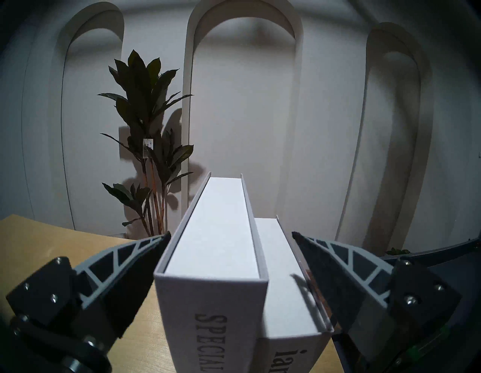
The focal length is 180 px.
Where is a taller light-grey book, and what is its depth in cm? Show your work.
Location: (211, 271)
Edge pixels: (154, 273), (267, 273)
Size in the image = 267 − 154 = 113 px
Physical size ≈ 4.0 cm
Distance = focal length × physical size ÷ size in the image = 180 × 4.0 ÷ 113 = 6.4 cm
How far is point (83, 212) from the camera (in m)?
1.694
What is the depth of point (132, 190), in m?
1.272
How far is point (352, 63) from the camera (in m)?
1.136
